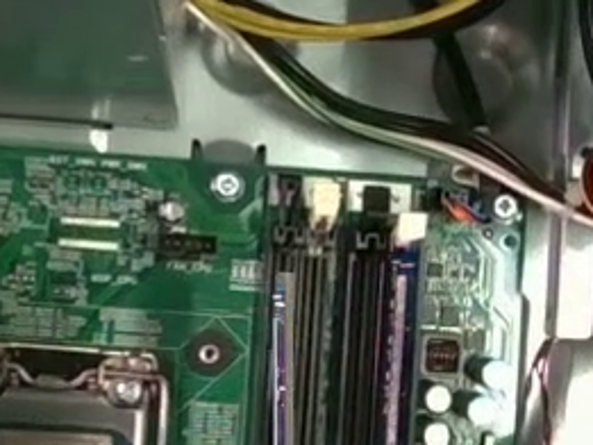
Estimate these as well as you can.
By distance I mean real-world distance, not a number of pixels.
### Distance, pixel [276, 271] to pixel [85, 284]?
49 mm

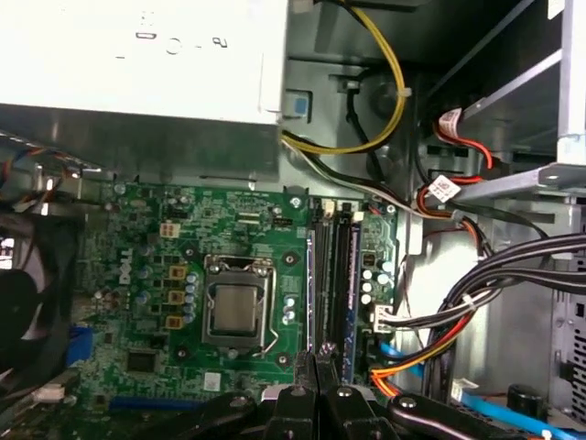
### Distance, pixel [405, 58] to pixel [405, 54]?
7 mm

